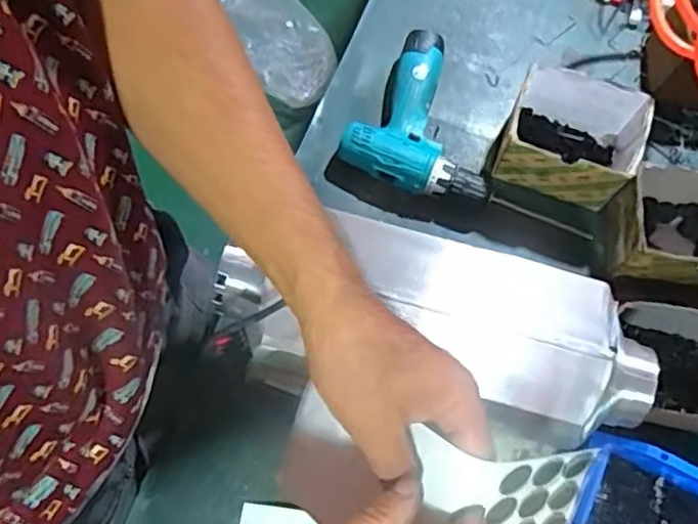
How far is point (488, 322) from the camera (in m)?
0.545
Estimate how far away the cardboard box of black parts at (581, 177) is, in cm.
77.7
